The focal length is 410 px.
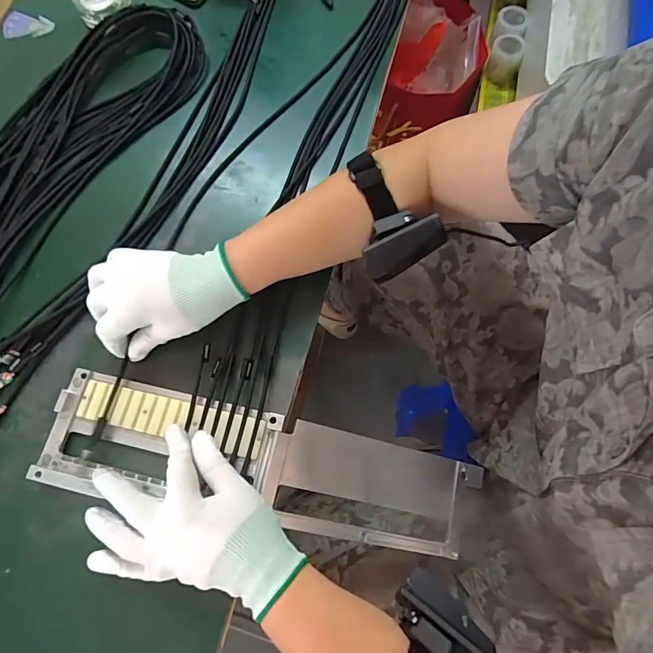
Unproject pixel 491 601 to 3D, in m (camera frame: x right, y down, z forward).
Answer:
(0.173, 0.290, 0.436)

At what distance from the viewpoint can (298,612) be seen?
27.6cm

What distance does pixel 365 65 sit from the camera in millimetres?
486

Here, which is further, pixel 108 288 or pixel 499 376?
pixel 499 376

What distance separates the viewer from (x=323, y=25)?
1.717 feet

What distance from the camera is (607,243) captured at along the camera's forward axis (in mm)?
250

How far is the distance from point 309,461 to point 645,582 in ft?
0.762

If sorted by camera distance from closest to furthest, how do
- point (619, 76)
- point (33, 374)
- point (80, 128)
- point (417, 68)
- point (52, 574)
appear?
point (619, 76), point (52, 574), point (33, 374), point (80, 128), point (417, 68)

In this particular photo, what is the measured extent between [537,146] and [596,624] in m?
0.404

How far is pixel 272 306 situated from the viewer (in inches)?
15.33

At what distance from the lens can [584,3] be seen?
1.920 feet

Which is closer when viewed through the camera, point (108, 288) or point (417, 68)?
point (108, 288)

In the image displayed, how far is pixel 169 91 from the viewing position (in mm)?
488

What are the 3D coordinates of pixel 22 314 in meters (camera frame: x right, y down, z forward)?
(-0.306, -0.012, 0.417)

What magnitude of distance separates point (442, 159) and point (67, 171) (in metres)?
0.399

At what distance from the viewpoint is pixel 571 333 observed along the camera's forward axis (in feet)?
1.034

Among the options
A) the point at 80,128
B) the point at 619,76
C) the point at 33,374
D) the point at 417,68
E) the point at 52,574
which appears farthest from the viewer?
the point at 417,68

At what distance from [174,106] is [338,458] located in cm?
43.8

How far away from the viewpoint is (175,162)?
1.515 feet

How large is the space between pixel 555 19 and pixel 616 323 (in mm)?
546

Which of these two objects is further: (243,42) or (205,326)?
(243,42)

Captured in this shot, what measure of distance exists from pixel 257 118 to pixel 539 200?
1.074 feet

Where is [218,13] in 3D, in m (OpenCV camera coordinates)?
(-0.134, -0.387, 0.512)
